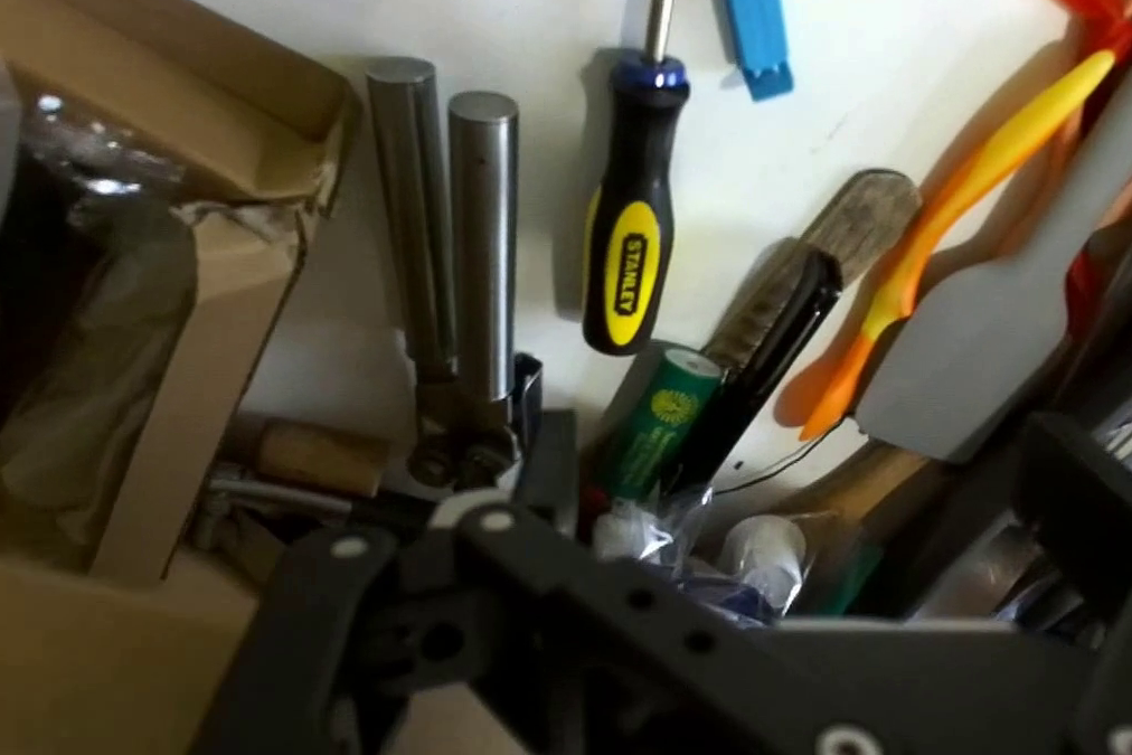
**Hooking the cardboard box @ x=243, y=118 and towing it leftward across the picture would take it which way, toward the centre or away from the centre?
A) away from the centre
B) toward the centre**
A) away from the centre

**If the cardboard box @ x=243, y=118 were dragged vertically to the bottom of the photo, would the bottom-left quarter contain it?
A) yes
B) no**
A) yes

